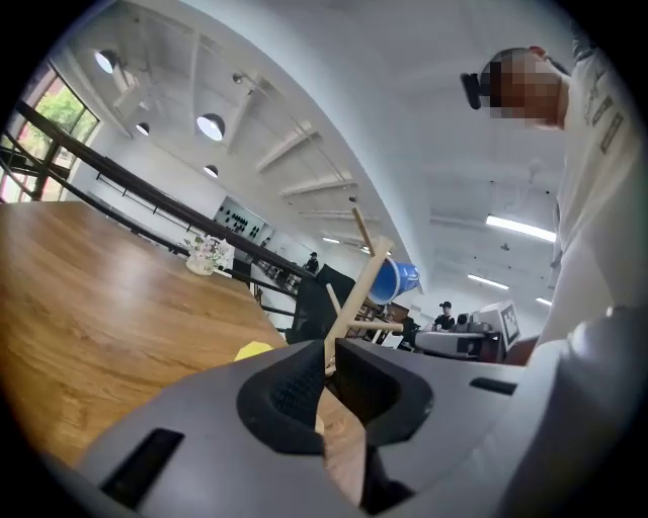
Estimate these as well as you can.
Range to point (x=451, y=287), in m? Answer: 4.080 m.
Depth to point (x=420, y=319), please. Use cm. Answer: 435.3 cm.
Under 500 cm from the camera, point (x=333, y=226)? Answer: No.
